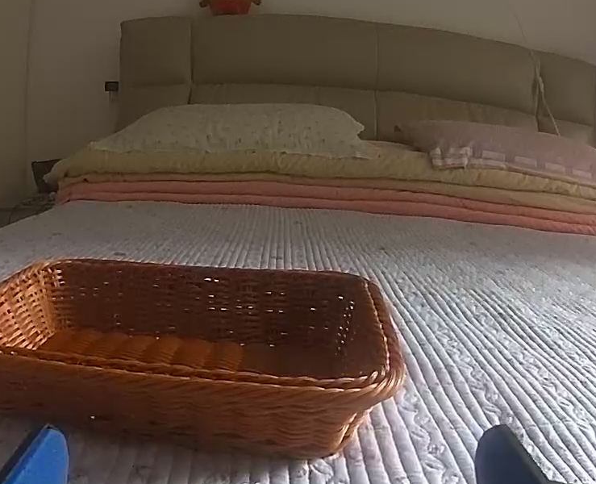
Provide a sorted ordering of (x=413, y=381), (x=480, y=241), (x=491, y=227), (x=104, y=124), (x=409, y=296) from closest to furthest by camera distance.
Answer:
1. (x=413, y=381)
2. (x=409, y=296)
3. (x=480, y=241)
4. (x=491, y=227)
5. (x=104, y=124)

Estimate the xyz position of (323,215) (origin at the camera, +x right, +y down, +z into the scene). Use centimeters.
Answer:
(5.7, -5.8, 110.4)

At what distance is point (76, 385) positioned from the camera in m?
0.237

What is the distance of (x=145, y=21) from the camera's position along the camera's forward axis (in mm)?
1703

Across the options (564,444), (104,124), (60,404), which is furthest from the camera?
(104,124)

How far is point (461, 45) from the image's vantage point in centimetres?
172.5

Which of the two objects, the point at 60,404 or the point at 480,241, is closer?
the point at 60,404

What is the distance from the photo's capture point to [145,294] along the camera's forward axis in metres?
0.400

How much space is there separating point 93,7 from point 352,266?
180.1 centimetres

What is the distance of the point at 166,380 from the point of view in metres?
0.224

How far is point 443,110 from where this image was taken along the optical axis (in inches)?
67.55

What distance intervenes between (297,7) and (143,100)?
0.698 m

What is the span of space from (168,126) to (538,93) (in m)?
1.386

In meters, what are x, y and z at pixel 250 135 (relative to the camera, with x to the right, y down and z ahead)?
(-0.121, -0.279, 1.273)

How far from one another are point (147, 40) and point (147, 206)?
92.9cm

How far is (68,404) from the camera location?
25.4cm

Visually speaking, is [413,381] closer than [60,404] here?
No

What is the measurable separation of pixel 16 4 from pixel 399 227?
6.027ft

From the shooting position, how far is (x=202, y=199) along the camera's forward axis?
3.935 feet

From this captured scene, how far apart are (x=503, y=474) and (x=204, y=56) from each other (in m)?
1.825

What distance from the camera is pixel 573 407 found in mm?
324

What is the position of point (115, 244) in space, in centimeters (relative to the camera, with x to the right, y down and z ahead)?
(-28.5, 0.0, 74.6)
